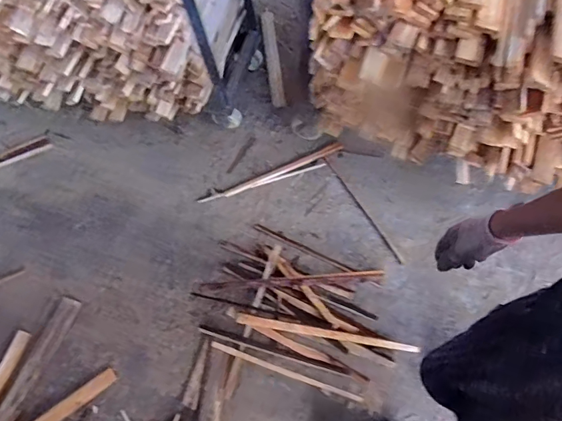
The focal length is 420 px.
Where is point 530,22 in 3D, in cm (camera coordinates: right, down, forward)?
(54.0, -40.7, 87.5)

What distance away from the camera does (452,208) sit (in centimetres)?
145.3

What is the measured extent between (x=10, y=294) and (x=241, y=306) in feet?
2.644

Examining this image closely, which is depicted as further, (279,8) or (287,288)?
(279,8)

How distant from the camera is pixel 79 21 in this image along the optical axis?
1226 millimetres

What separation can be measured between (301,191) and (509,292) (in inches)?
31.28

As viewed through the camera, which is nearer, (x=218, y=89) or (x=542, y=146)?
(x=542, y=146)

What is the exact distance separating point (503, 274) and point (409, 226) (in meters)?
0.348

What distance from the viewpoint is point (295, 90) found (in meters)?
1.824

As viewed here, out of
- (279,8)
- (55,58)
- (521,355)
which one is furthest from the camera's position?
(279,8)

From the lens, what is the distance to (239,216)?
156.0 cm

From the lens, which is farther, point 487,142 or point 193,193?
point 193,193

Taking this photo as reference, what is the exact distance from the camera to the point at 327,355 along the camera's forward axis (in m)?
1.335

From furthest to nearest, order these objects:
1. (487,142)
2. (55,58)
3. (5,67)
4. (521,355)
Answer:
(5,67) > (55,58) > (487,142) > (521,355)

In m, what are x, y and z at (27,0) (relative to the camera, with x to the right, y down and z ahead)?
(-0.681, -0.568, 1.206)

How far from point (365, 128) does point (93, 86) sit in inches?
35.27

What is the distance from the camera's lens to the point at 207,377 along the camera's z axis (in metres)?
1.332

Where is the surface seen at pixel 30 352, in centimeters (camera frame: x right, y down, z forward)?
(-81.8, 46.8, 146.6)

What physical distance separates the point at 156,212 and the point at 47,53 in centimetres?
60.2

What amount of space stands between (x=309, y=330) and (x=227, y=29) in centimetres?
106.8

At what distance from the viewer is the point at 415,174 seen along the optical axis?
60.12 inches

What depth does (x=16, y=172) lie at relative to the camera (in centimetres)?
171.8

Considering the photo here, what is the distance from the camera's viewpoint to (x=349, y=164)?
1577 millimetres
